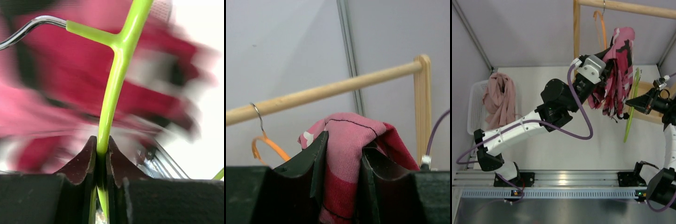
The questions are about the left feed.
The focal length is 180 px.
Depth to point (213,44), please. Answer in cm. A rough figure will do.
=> Roughly 46 cm from the viewpoint.
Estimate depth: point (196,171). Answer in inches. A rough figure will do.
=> Roughly 18 in.
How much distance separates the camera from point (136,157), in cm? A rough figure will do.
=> The camera is 80 cm from point (136,157).
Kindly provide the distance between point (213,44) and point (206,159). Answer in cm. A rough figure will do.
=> Approximately 29 cm.
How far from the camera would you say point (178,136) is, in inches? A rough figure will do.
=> Depth: 22 in.
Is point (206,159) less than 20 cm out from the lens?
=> no
